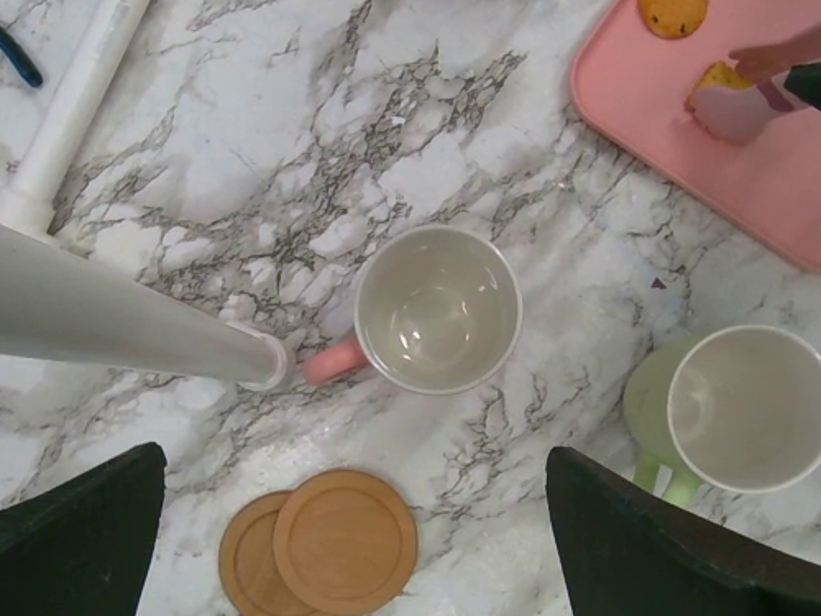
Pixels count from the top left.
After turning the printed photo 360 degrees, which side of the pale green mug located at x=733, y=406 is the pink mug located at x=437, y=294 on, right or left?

left

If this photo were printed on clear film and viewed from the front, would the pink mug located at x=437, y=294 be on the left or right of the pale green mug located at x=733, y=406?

left

